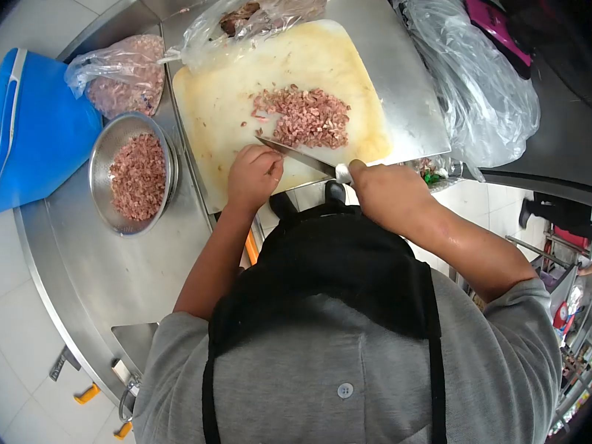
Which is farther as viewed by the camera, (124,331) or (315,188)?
(315,188)

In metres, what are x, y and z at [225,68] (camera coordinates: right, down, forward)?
(-0.139, -0.315, 0.370)

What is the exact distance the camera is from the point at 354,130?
40.6 cm

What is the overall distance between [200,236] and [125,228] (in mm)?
183

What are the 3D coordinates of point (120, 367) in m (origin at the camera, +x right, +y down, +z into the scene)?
(-0.687, 0.572, 0.555)

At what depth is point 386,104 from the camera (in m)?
0.421

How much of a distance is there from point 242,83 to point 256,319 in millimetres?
416

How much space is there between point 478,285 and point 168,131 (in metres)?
0.635

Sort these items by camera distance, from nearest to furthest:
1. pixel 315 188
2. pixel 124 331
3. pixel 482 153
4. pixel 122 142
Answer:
1. pixel 122 142
2. pixel 482 153
3. pixel 124 331
4. pixel 315 188

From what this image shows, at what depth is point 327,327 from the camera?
0.658 ft

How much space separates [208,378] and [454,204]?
171.7 centimetres

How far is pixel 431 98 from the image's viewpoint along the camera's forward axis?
41.7 cm

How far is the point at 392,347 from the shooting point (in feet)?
0.520

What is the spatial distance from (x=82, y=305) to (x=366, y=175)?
96.0 cm

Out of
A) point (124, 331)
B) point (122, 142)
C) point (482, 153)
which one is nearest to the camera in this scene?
point (122, 142)

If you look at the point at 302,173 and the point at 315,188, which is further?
the point at 315,188

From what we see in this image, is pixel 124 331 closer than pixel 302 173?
No

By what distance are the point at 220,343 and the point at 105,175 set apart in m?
0.474

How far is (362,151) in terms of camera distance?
1.366 ft

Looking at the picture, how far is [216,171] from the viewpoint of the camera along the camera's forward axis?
41.9 cm

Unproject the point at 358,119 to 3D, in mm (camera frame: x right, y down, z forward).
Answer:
(123, -200, 402)

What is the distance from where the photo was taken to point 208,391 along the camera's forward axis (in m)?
0.146

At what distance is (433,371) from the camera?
0.121 metres
